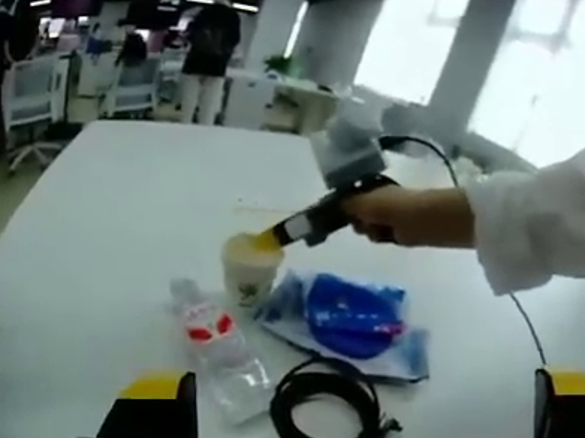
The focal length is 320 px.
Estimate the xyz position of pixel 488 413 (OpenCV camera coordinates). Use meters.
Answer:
(0.234, 0.245, 0.285)

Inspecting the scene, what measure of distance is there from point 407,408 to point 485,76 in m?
3.18

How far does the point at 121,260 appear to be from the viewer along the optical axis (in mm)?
413

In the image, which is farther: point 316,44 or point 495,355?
point 316,44

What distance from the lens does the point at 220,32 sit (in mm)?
2286

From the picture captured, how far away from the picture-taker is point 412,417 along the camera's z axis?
280 millimetres

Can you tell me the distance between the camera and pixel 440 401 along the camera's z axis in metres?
0.30

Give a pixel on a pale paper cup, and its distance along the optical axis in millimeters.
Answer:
(250,269), 342 millimeters

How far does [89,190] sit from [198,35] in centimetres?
230.3

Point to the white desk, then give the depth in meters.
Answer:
(100, 217), 0.487 meters

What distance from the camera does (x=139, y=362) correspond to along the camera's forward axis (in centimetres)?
28.5

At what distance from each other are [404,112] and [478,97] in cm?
78.6

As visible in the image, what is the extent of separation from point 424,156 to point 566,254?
2.13 m

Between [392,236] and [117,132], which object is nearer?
[392,236]

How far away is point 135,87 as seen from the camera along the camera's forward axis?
2.35 meters

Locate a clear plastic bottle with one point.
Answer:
(216, 352)

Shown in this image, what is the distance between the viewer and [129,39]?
83.57 inches

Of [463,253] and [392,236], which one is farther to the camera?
[463,253]

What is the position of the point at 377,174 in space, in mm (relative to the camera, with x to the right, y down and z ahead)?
(85, -46, 310)

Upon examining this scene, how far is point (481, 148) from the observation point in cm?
252.6

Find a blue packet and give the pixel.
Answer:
(347, 319)

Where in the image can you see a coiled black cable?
(328, 411)
